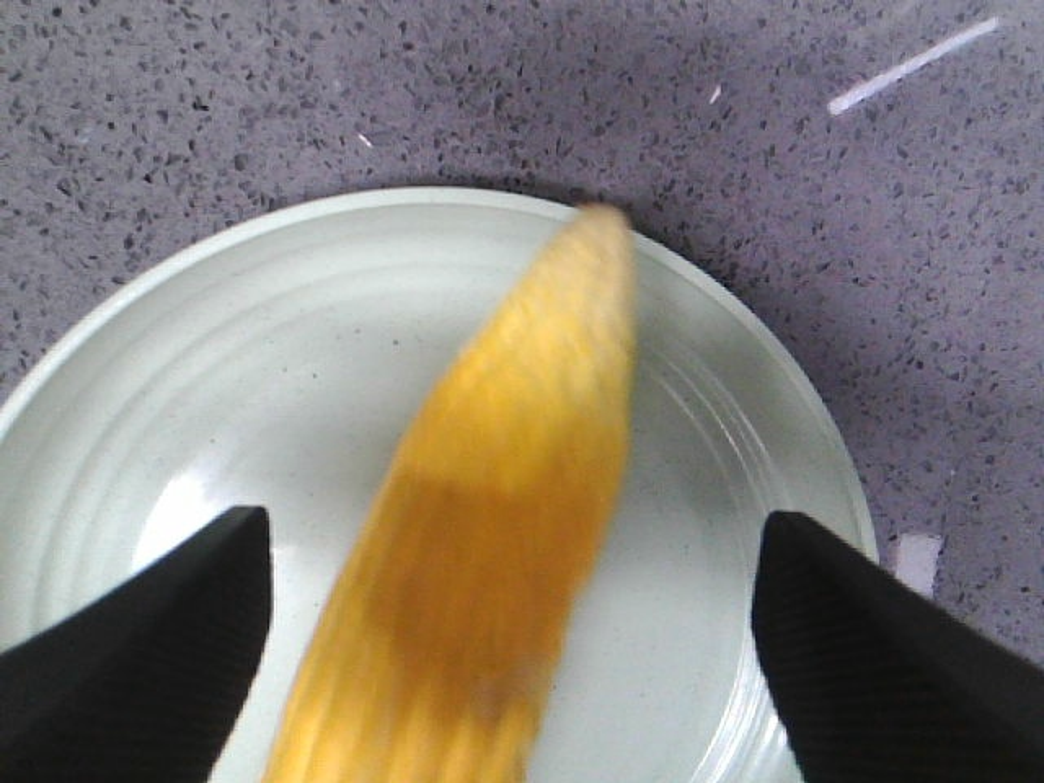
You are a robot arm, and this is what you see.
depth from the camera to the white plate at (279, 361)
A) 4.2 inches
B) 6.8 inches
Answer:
B) 6.8 inches
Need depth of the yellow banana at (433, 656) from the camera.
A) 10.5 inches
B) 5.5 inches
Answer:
B) 5.5 inches
